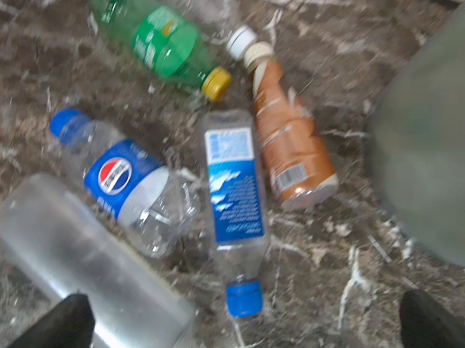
Looking at this image, if the gripper moves 330 millimeters forward, will the fingertips stop short of the Pepsi-labelled bottle located at (140, 192)? Return a boolean.
false

Quick check: does the Pepsi-labelled bottle located at (140, 192) need to move right to match the stationary gripper's horizontal position? Return a boolean.
true

Judging by the image, which way, down or up, should the brown bottle located at (301, 170) go to reach the green bottle located at (137, 20)?
up

